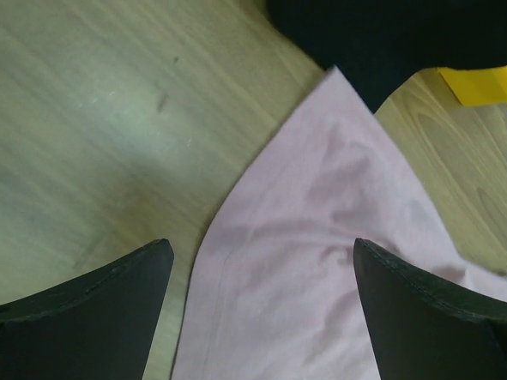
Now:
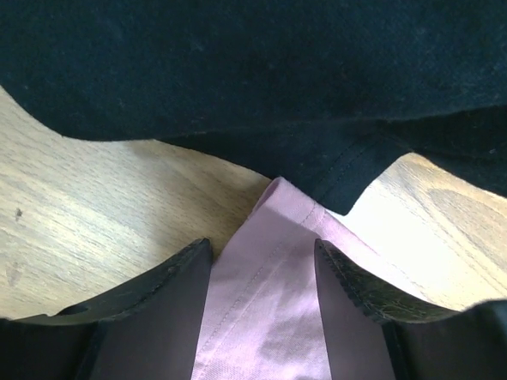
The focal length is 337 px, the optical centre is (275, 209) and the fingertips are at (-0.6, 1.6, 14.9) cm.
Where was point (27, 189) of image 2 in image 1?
[186, 44]
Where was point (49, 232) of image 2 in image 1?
[192, 78]
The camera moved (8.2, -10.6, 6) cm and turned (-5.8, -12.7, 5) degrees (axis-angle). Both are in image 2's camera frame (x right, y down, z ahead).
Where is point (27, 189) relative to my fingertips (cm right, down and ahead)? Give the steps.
Match in image 1: (186, 44)
Lens distortion: small
With the camera's turn undone = (186, 44) rotated by (5.8, 12.7, -5) degrees = (244, 12)
Disparity in x = 244 − 27 = 217 px
Pixels from centre = 244 − 275 = -31 px
Depth = (focal length × move right − pixels from centre × move ahead) / disparity = (337 × 8.2 − (-31) × 6) / 217 = (2763.4 − (-186)) / 217 = 2949.4 / 217 = 13.6 cm
Right of the camera = (x − centre x) × depth / focal length = (27 − 275) × 13.6 / 337 = -10.0 cm
Down from the camera = (y − centre y) × depth / focal length = (189 − 209) × 13.6 / 337 = -0.8 cm
From the fingertips = (right, down, depth) − fingertips = (-10.0, -0.8, 13.6) − (-0.6, 1.6, 14.9) = (-9.4, -2.4, -1.3) cm
Would the fingertips close on that exact spot? no
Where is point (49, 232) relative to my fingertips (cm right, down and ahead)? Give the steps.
Match in image 1: (192, 78)
Lens distortion: small
With the camera's turn undone = (192, 78) rotated by (5.8, 12.7, -5) degrees = (254, 47)
Disparity in x = 254 − 49 = 205 px
Pixels from centre = 254 − 275 = -21 px
Depth = (focal length × move right − pixels from centre × move ahead) / disparity = (337 × 8.2 − (-21) × 6) / 205 = (2763.4 − (-126)) / 205 = 2889.4 / 205 = 14.1 cm
Right of the camera = (x − centre x) × depth / focal length = (49 − 275) × 14.1 / 337 = -9.5 cm
Down from the camera = (y − centre y) × depth / focal length = (232 − 209) × 14.1 / 337 = 1.0 cm
From the fingertips = (right, down, depth) − fingertips = (-9.5, 1.0, 14.1) − (-0.6, 1.6, 14.9) = (-8.9, -0.6, -0.8) cm
Would the fingertips close on that exact spot? no
